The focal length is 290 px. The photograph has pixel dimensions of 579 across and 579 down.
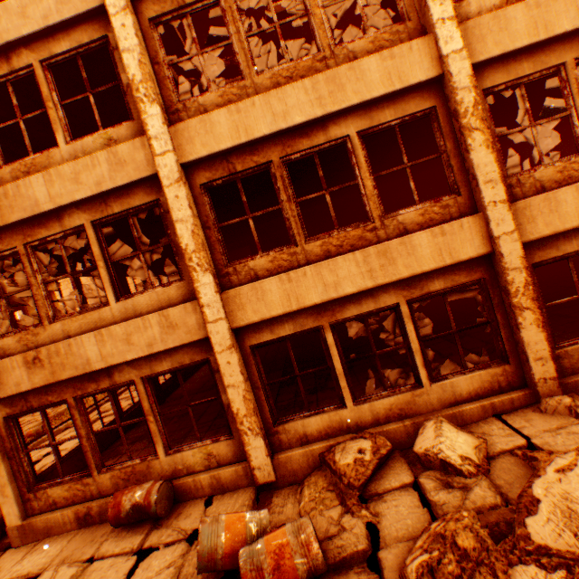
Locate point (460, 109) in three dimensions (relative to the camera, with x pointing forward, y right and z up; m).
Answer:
(4.64, 2.73, 2.89)

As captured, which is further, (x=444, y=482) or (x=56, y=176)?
(x=56, y=176)

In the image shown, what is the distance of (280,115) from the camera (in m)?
4.89

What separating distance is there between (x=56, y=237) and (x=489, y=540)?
753 cm

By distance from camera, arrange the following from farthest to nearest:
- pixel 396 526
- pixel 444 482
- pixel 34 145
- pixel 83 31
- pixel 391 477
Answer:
pixel 34 145 → pixel 83 31 → pixel 391 477 → pixel 444 482 → pixel 396 526

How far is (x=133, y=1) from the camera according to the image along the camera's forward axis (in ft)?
16.6

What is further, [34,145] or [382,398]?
[34,145]

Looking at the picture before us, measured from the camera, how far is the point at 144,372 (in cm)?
538

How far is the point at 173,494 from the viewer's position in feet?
17.0

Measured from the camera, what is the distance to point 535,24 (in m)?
4.59

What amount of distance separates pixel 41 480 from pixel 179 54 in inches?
512

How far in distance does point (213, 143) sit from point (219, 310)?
2.88 meters

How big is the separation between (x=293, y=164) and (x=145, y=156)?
345cm

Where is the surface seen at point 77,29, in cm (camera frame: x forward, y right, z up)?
(516, -378, 463)

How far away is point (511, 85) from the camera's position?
4816 millimetres

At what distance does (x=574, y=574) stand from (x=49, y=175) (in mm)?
8184

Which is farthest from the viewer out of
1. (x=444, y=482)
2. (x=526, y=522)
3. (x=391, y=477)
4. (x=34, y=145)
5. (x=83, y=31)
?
(x=34, y=145)

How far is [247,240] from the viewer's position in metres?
15.0

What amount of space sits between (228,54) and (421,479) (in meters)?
18.5

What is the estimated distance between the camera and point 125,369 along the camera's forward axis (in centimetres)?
539

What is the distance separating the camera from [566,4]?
455 cm

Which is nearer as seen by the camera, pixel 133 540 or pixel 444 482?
pixel 444 482

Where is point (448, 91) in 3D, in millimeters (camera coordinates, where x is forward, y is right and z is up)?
(4711, 2584, 3217)
